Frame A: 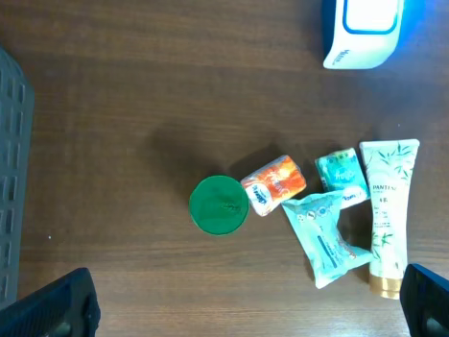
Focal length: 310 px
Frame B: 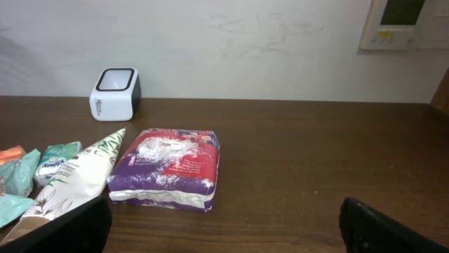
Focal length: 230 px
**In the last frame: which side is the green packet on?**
left

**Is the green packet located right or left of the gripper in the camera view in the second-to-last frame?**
right

